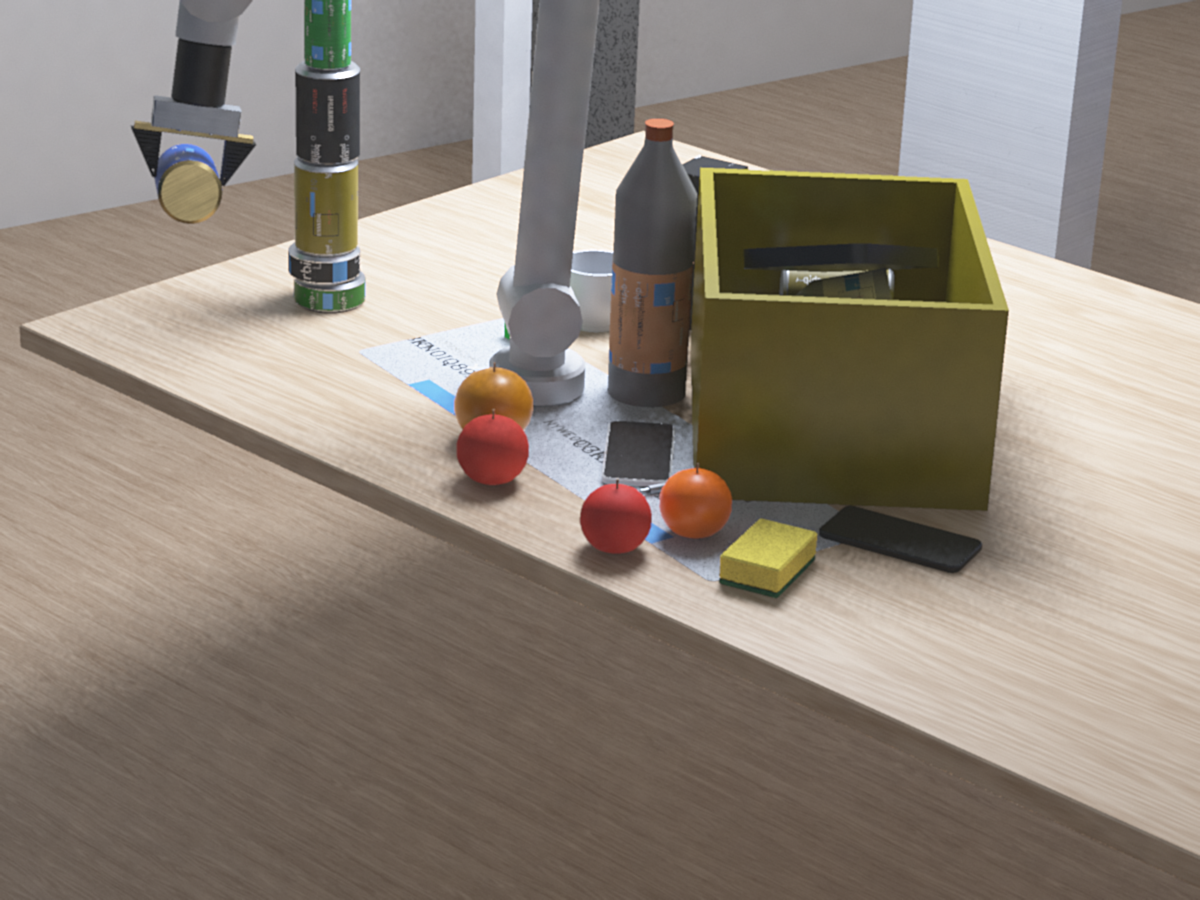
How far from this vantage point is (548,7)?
111.09 inches

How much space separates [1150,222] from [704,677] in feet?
6.982

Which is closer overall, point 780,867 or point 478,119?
point 780,867

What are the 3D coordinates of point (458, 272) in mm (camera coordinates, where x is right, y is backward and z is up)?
(-174, -3342, 218)

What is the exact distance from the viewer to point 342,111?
3.107 meters

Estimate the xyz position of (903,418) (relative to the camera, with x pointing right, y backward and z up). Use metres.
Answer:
(0.305, -2.738, 0.032)

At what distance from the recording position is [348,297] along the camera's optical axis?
3.200m

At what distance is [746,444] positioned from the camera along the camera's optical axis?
2.753 m

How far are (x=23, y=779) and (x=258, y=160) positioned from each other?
2.286 meters

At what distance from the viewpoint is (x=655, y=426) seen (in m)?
2.920

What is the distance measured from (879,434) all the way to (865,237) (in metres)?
0.393

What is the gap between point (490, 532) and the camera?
269.3cm

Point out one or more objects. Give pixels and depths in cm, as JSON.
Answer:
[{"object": "phone", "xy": [638, 453], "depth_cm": 285.5}]

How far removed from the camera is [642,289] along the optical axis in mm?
2931

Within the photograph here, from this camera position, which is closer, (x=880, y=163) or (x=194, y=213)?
(x=194, y=213)

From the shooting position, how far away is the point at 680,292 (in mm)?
2943

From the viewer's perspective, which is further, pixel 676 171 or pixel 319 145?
pixel 319 145

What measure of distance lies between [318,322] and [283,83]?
2.323 metres
